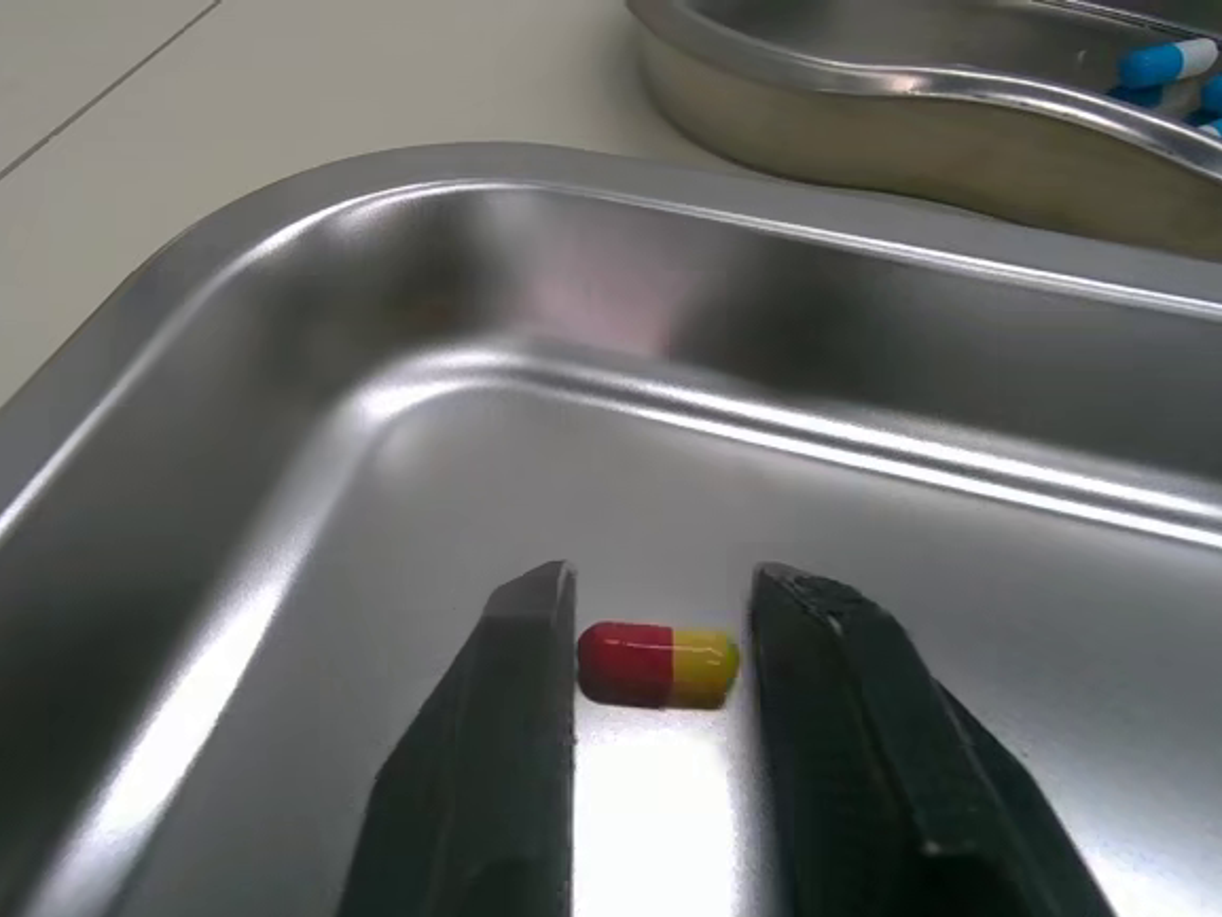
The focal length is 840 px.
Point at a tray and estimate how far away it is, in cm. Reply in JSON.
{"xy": [968, 104], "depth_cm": 13.5}
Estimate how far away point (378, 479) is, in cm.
11.3
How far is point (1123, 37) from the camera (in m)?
0.188
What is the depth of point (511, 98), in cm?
17.3
